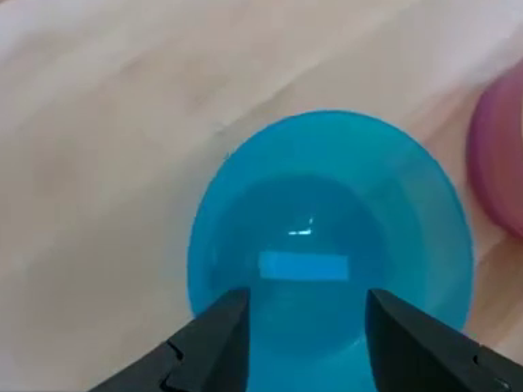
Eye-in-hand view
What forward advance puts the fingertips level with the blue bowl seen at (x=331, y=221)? 4.3 inches
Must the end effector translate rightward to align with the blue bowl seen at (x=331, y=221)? yes
